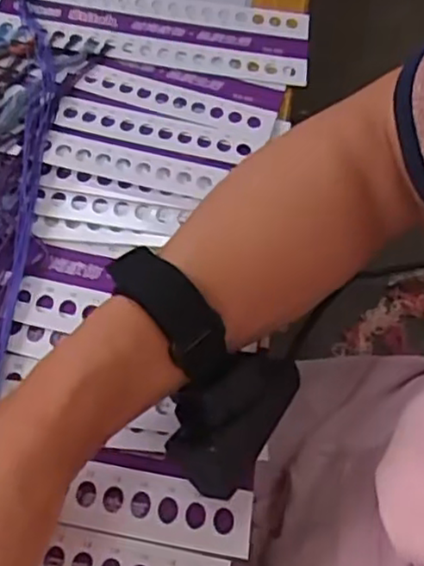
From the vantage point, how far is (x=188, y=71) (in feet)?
1.584

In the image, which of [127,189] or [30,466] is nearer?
[30,466]

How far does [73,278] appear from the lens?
38.6cm

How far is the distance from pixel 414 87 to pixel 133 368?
17.4 cm

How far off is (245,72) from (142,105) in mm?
86

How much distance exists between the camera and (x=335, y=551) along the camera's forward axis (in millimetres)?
371

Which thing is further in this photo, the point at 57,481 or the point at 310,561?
the point at 310,561

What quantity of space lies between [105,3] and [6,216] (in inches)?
8.94

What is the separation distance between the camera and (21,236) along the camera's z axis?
0.385 meters

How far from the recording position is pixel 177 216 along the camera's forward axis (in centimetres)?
41.4

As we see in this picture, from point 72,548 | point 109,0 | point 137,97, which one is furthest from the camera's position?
point 109,0

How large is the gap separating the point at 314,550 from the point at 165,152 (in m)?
0.251

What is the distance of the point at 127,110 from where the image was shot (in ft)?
1.487

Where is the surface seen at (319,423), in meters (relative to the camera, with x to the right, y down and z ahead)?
(0.069, 0.090, 0.452)

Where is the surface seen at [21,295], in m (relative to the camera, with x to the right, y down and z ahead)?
(-0.109, 0.007, 0.375)

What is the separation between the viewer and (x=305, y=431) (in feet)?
1.482

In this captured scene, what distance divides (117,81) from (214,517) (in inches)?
11.77

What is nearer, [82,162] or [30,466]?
[30,466]

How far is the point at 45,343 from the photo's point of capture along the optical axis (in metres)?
0.363

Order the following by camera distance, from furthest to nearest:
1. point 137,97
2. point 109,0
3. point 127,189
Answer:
point 109,0
point 137,97
point 127,189

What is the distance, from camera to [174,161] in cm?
43.0

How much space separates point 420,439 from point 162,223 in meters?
0.196

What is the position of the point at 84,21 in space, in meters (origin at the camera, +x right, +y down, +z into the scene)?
(-0.099, -0.204, 0.499)
